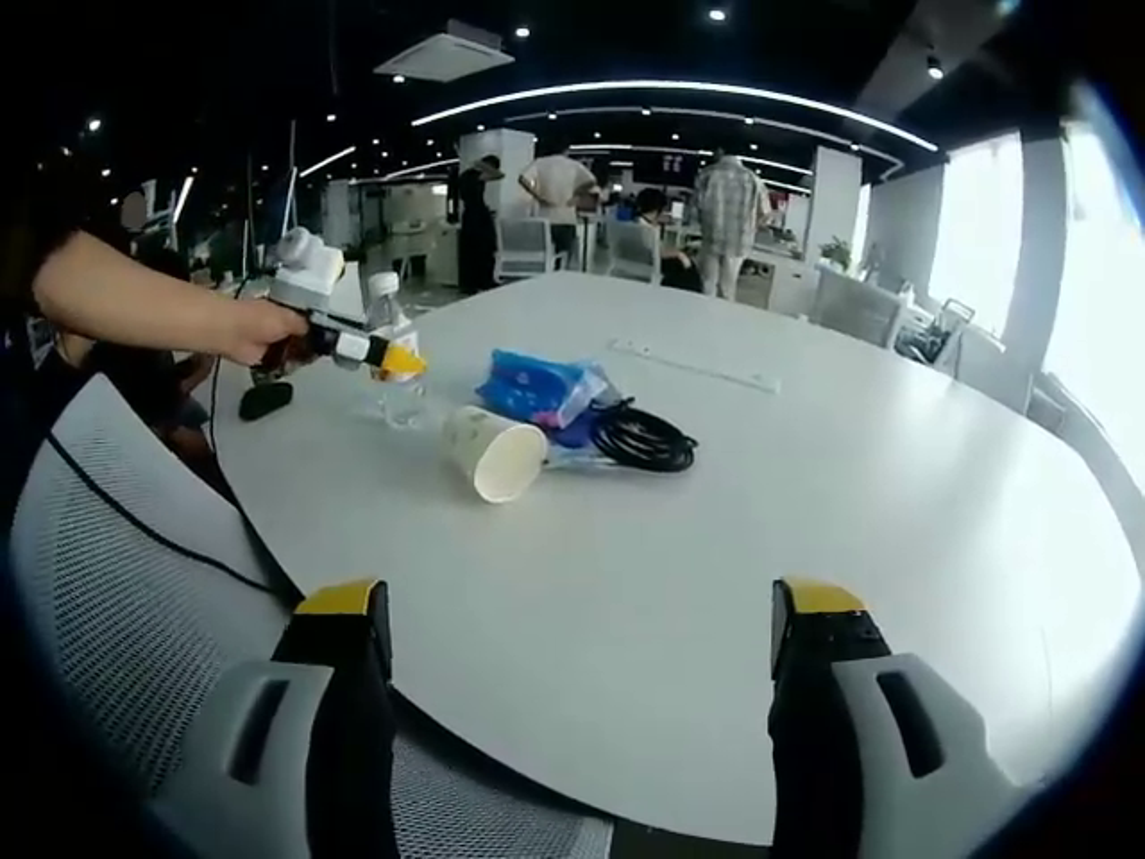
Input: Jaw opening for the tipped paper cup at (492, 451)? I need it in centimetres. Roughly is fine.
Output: To fit around the tipped paper cup at (492, 451), the fingers should spread 9 centimetres.
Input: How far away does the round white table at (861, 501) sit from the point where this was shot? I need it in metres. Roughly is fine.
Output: Relative to the camera, the round white table at (861, 501) sits at a depth of 0.33 metres.
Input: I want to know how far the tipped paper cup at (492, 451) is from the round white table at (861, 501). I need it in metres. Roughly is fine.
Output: The distance separating the tipped paper cup at (492, 451) and the round white table at (861, 501) is roughly 0.39 metres.
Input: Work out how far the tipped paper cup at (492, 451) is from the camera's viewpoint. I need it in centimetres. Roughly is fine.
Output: The depth of the tipped paper cup at (492, 451) is 30 centimetres.
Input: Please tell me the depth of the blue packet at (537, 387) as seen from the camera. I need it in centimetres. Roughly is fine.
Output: The blue packet at (537, 387) has a depth from the camera of 44 centimetres.
